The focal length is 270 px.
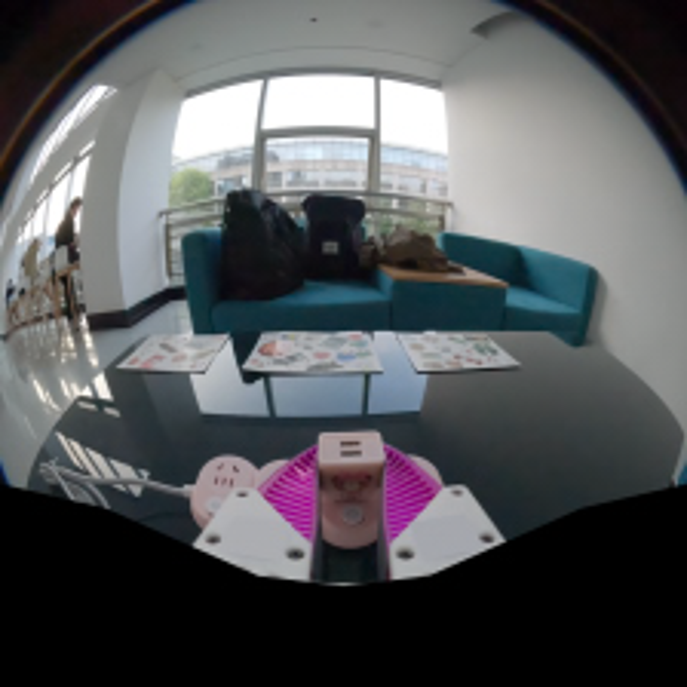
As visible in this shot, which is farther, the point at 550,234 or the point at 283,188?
the point at 283,188

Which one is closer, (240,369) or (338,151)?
(240,369)

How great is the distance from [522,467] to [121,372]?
1.997 feet

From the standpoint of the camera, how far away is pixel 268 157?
95.07 inches

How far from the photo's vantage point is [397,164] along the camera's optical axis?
97.12 inches

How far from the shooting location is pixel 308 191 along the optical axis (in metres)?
2.552

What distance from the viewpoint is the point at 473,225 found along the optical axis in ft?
6.949

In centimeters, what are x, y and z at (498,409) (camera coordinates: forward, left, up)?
(30.2, -20.2, -8.7)

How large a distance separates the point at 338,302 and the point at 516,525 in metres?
0.765

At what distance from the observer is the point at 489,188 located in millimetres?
1758

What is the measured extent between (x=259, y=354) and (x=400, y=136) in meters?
3.117

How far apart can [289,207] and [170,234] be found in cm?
150.5

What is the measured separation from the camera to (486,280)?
2.773 ft

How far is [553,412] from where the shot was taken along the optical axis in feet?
0.925

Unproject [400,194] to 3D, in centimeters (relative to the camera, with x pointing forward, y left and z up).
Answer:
(251.8, -60.0, 158.1)

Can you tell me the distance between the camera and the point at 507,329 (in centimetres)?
91.0

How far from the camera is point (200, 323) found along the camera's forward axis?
837 millimetres

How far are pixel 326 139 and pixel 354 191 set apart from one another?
766 mm

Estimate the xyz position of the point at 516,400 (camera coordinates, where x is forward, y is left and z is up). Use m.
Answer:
(0.318, -0.245, -0.082)

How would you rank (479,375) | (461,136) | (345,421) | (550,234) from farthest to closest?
(461,136)
(550,234)
(479,375)
(345,421)

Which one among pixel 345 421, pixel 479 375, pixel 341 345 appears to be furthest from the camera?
pixel 341 345

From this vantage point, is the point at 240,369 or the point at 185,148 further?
the point at 185,148

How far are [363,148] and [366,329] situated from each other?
2.655 metres
